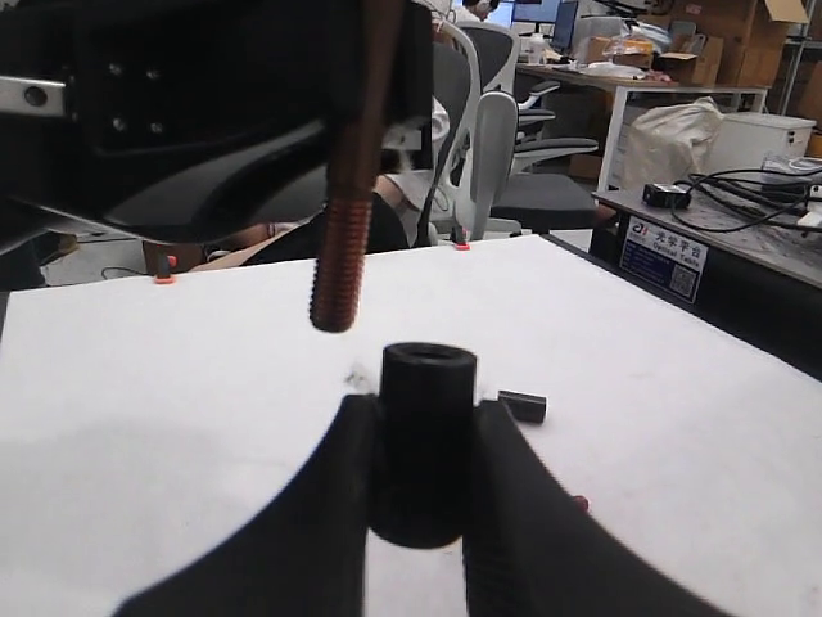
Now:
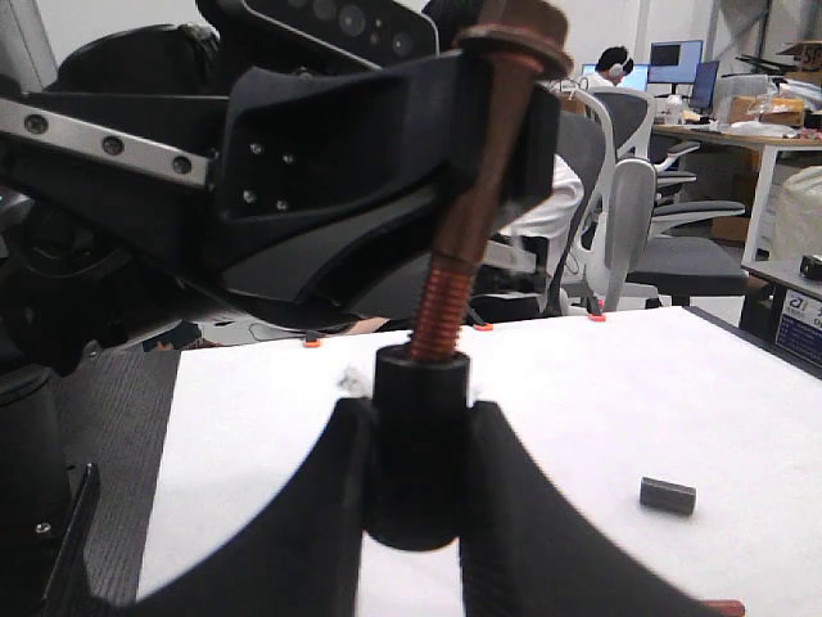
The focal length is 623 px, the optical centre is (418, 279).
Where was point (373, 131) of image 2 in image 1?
moved
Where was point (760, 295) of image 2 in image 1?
[608, 223]
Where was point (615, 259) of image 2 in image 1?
[481, 193]
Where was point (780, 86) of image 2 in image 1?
[632, 28]
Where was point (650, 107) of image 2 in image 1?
[514, 44]
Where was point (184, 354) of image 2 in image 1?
[13, 295]
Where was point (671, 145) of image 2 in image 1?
[533, 85]
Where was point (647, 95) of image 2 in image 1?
[512, 32]
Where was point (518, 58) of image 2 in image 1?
moved
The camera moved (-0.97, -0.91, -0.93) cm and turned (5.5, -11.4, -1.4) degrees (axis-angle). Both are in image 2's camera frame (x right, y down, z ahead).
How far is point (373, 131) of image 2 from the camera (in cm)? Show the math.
Same point in image 1: it moved, so can't triangulate
Depth by eye ≈ 13.8 cm
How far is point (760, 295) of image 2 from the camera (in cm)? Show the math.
Same point in image 1: (608, 223)
Lens distortion: small
With the camera's turn undone = (608, 223) rotated by (-5.5, 11.4, 1.4) degrees = (754, 288)
Parallax in y = 288 − 295 = -7 px, too small to triangulate
Depth by eye ≈ 76.5 cm
